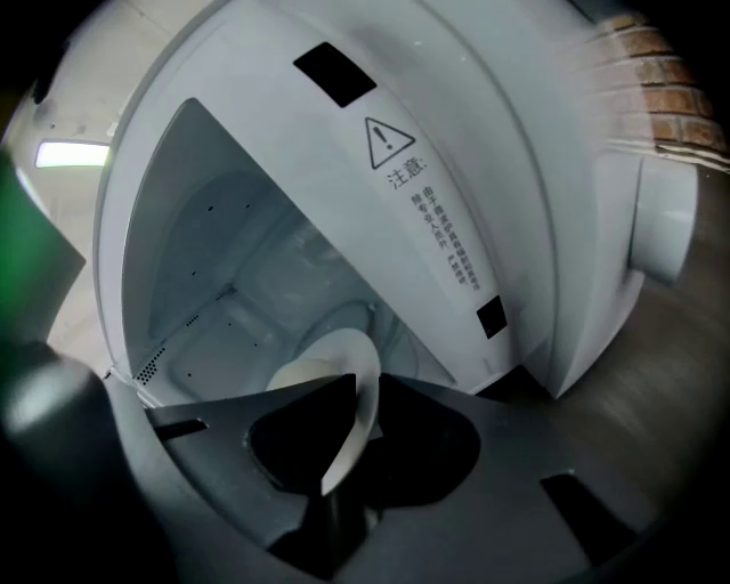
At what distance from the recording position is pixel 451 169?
0.038 m

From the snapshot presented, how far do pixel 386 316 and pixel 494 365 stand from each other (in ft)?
0.393

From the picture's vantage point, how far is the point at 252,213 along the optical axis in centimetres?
19.2

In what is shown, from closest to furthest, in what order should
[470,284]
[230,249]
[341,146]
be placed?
[341,146], [470,284], [230,249]

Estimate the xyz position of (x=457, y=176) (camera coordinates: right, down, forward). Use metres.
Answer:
(0.025, -0.031, 0.039)

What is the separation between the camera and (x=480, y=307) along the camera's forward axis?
0.061m

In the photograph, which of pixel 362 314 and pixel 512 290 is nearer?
pixel 512 290

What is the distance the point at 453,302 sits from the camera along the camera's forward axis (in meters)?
0.059

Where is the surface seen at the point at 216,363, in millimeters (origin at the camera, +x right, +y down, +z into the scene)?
(-238, 116, 208)

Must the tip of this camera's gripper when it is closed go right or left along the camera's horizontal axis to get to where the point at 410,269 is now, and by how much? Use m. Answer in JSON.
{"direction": "right", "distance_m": 0.020}

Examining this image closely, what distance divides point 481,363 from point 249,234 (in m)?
0.306

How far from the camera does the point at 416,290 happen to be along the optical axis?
0.183 feet

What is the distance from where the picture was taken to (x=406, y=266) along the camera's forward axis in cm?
5.2

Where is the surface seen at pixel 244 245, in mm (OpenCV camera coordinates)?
(-197, -71, 239)

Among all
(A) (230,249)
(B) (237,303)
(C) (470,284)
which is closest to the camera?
(C) (470,284)

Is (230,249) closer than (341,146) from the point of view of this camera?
No

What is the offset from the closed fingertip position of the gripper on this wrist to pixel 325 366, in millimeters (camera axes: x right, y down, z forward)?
(-25, 6, 17)

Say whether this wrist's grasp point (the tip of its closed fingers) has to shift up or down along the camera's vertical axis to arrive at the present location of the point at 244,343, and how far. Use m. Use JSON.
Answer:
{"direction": "down", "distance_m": 0.050}

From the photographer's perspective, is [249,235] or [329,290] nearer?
[249,235]

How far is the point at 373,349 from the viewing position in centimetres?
11.4

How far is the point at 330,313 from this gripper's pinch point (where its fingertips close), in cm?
19.6

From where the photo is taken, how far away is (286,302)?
35.4 cm

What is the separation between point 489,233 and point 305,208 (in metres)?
0.056

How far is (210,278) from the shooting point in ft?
0.718

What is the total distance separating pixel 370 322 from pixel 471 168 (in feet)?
0.600

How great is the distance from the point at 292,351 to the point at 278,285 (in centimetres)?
13.7
